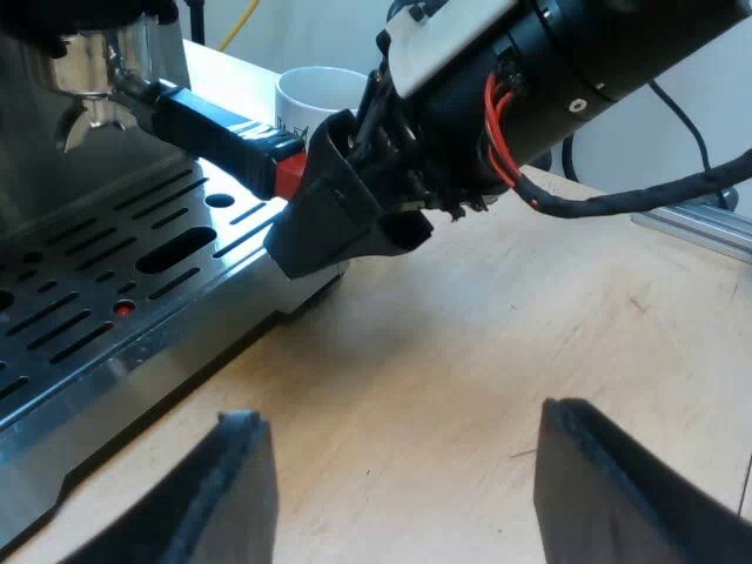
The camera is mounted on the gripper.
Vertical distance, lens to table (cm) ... 30.4
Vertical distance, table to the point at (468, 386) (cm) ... 0.0
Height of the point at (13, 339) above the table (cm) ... 5.7
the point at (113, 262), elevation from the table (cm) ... 5.7
